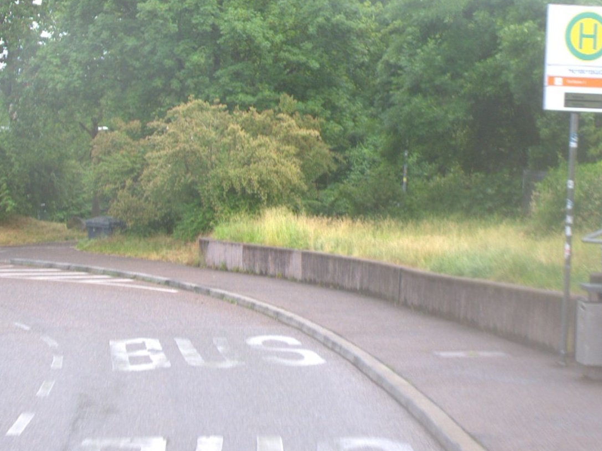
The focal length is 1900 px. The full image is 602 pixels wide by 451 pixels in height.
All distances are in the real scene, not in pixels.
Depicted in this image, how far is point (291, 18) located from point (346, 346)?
2432 cm

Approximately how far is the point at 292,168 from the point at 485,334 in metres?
19.1

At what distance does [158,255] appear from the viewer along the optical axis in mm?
41230

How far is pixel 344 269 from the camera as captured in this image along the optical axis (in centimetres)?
3166

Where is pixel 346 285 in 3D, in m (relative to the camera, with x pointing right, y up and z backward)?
(0.75, -0.99, -31.28)

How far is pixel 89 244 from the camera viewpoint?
149 ft

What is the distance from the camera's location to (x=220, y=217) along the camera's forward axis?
135 ft

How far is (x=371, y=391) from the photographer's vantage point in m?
17.1

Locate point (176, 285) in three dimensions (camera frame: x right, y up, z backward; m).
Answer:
(-2.19, -1.05, -33.60)

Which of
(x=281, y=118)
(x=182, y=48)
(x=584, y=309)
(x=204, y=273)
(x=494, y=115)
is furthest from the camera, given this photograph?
(x=494, y=115)

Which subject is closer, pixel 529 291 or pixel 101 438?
pixel 101 438

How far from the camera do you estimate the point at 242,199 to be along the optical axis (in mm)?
41062

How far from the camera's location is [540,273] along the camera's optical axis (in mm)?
22690

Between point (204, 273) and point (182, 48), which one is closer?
point (204, 273)

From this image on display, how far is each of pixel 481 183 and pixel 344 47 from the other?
9.26 metres

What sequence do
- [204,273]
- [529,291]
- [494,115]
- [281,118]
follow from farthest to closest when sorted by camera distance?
[494,115], [281,118], [204,273], [529,291]

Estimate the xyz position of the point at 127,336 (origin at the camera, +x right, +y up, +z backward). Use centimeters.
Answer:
(-219, -139, -2383)

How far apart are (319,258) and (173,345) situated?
1059 centimetres

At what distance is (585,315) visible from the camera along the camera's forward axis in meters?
19.1

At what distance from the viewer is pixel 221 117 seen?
4287 centimetres

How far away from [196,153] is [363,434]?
26.4 m

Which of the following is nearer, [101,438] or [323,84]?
[101,438]

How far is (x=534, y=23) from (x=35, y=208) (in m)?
18.4
